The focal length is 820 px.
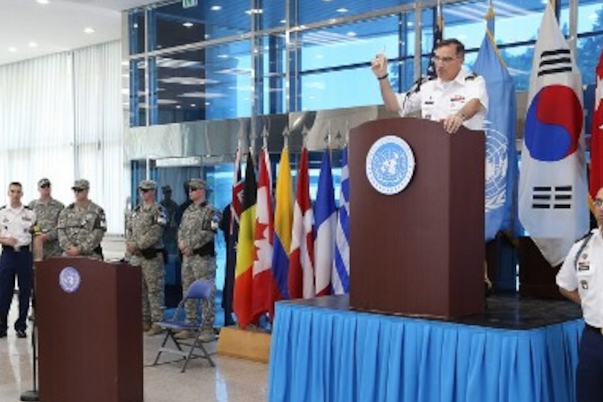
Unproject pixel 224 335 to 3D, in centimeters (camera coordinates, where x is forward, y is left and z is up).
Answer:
(745, 70, -123)

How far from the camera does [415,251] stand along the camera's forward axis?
4109mm

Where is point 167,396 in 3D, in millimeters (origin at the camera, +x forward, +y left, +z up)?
(5844, 957, -1395)

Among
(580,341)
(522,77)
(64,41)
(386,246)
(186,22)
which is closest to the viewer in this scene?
(580,341)

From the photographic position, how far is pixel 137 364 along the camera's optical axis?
5.54m

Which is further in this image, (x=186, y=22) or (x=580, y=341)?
(x=186, y=22)

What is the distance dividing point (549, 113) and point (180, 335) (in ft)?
15.0

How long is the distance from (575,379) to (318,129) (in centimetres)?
443

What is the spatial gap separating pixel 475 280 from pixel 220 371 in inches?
123

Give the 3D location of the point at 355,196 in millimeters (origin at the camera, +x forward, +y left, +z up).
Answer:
(4468, -294, 22)

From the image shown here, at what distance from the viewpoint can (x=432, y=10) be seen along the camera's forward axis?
7052 mm

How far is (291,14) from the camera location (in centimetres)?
826

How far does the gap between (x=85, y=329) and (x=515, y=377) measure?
292 centimetres

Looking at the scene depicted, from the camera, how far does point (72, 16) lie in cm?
1007

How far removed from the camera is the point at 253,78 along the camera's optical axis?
28.3 ft

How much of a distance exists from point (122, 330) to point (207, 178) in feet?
13.3

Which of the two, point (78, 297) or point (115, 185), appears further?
point (115, 185)

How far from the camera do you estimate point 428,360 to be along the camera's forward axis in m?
3.95

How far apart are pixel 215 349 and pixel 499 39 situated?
381 centimetres

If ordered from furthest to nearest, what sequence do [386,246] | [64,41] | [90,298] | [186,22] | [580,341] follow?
[64,41]
[186,22]
[90,298]
[386,246]
[580,341]

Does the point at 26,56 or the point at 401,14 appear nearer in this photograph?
the point at 401,14

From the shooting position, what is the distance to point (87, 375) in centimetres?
538

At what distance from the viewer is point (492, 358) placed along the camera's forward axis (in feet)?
12.1
